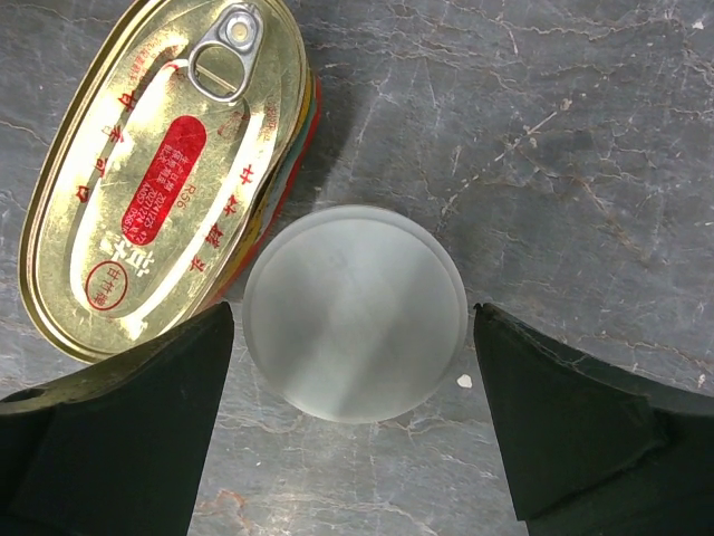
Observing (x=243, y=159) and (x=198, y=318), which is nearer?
(x=198, y=318)

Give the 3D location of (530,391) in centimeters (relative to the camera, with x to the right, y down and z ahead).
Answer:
(4.2, 2.9, 10.4)

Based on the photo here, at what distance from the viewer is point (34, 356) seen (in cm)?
20.9

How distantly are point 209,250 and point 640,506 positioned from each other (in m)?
0.14

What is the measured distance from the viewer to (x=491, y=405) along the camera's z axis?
0.439 feet

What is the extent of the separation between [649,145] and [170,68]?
0.19 meters

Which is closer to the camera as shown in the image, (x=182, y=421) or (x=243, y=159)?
(x=182, y=421)

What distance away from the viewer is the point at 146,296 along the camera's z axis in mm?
159

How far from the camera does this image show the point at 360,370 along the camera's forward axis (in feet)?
0.41

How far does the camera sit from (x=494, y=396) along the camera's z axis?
0.425ft

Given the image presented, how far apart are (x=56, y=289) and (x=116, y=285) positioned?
22 mm

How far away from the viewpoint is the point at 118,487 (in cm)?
7.9

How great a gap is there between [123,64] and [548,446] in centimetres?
17.0

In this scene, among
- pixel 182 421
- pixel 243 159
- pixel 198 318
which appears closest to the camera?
pixel 182 421

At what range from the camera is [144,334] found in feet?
0.53

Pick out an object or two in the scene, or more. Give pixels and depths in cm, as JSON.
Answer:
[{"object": "oval tin", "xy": [167, 179], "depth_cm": 15.4}]

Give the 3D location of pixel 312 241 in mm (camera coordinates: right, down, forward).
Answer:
(-12, -8, 121)

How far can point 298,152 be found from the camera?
17.2 centimetres
